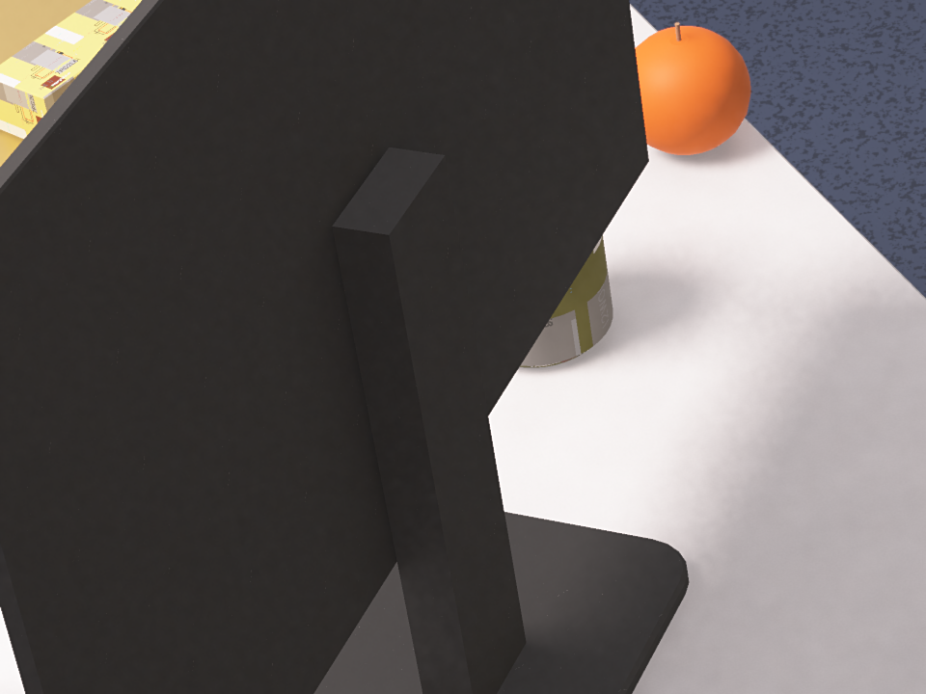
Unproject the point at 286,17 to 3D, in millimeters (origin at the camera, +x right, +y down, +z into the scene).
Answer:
(-67, -125, 1336)

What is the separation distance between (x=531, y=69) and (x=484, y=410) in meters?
0.16

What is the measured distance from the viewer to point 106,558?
1270mm

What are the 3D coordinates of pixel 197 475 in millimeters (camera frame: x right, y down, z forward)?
(-100, 48, 1326)

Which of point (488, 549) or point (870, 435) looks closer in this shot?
point (488, 549)

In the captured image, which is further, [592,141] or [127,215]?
[592,141]

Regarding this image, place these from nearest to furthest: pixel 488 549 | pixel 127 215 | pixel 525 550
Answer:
1. pixel 127 215
2. pixel 488 549
3. pixel 525 550

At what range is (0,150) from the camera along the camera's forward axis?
6.485ft

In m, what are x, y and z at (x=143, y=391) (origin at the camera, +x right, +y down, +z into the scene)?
(-0.116, 0.016, 1.277)

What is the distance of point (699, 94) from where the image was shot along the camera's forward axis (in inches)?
72.60

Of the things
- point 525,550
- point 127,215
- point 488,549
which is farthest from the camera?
point 525,550

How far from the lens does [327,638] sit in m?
1.46

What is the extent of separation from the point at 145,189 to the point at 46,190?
6.9cm

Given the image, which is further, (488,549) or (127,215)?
(488,549)

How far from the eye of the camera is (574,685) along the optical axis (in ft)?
5.13

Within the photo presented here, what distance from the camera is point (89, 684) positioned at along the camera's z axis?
1273mm

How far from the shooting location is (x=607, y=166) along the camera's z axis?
166.6cm

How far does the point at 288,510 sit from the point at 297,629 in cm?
5.5

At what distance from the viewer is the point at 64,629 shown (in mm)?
1250

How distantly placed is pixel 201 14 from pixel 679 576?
0.45 m

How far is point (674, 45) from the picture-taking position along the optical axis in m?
1.85

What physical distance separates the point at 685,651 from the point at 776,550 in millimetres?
76

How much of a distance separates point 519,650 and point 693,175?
37.9cm
